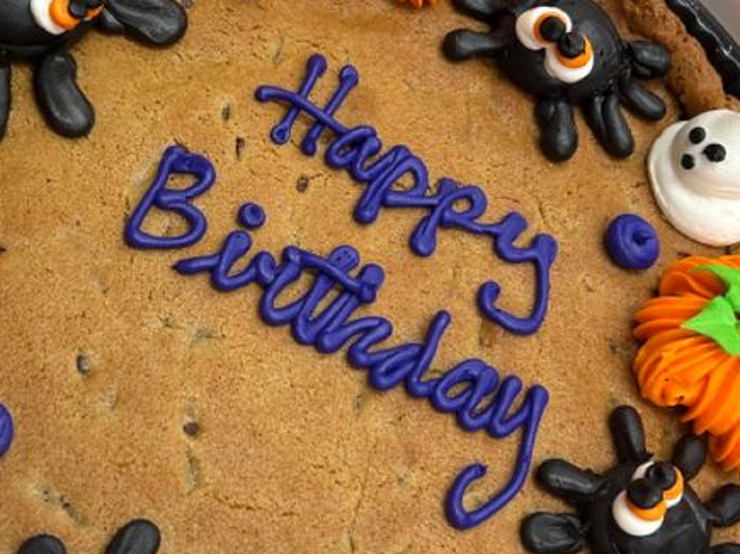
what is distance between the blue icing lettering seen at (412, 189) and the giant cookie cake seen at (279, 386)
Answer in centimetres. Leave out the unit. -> 6.6
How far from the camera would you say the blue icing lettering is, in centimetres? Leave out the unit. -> 53.8
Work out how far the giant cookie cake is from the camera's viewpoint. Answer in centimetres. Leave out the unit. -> 51.4
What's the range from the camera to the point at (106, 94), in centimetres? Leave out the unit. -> 53.0
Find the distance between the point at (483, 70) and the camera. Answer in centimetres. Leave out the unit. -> 55.9
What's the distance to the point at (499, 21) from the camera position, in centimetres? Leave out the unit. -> 56.0
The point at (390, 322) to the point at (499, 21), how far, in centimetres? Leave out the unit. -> 9.4
